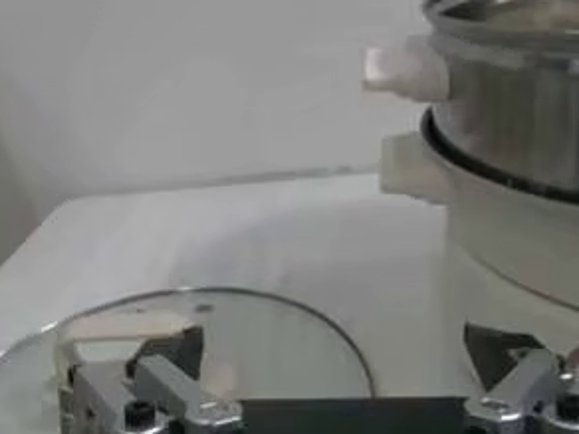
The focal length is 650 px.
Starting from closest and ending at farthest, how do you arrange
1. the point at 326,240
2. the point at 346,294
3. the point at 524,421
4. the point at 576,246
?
the point at 524,421 < the point at 576,246 < the point at 346,294 < the point at 326,240

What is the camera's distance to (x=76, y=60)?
70.9 centimetres

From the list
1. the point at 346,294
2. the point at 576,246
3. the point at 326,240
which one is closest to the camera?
the point at 576,246

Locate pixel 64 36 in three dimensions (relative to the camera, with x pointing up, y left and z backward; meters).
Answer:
(0.195, 0.243, -0.698)

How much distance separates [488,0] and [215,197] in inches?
14.91

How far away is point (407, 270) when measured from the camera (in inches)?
20.89

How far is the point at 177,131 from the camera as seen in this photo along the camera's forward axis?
0.733 meters

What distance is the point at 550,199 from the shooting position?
0.916 feet

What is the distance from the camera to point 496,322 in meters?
0.345

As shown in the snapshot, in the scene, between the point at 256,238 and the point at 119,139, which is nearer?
the point at 256,238

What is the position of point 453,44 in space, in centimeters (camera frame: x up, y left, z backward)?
(8.4, -8.0, -31.4)

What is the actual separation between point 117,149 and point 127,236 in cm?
14.0

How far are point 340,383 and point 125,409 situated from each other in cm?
26.0

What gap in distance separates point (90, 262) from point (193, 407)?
1.558 feet

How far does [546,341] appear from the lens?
31.9cm

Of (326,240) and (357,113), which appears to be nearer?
(326,240)

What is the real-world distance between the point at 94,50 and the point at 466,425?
2.099 ft

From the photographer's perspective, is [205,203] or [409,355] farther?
[205,203]

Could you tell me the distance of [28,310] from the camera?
544 millimetres

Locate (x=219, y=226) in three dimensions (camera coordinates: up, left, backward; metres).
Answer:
(-0.009, 0.069, -0.646)

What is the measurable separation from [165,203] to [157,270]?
0.151m

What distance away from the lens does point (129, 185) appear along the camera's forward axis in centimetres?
76.2

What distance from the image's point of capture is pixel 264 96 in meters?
0.710
